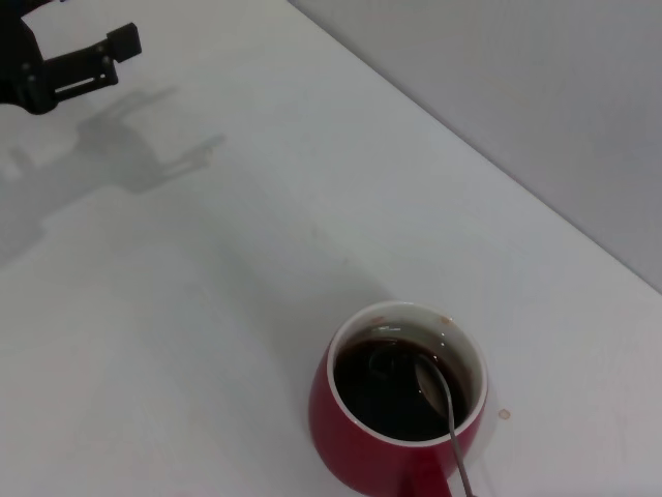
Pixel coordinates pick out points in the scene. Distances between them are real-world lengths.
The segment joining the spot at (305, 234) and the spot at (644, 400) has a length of two hundred fifty-three millimetres.
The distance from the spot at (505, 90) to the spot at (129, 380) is three hundred twenty-nine millimetres.
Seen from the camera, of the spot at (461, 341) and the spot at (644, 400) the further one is the spot at (644, 400).
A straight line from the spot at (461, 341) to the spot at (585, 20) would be two hundred eleven millimetres long.
